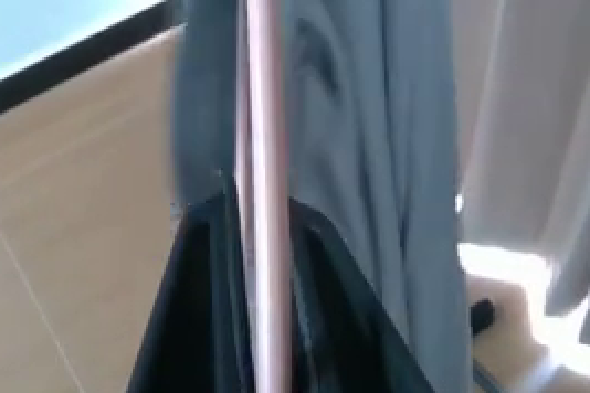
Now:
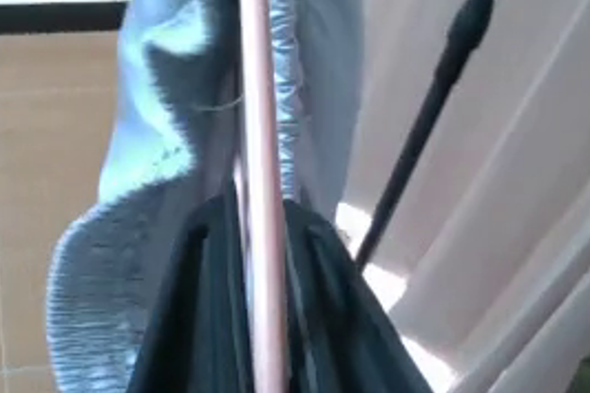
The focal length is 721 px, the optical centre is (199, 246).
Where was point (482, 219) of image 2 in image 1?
[510, 103]
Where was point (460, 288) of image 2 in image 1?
[517, 179]
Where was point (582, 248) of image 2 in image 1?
out of view
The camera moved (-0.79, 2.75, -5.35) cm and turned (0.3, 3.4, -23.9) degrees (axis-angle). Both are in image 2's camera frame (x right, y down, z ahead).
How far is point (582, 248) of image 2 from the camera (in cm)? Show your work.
Match in image 1: out of view, so can't triangulate
Depth ≈ 91.5 cm
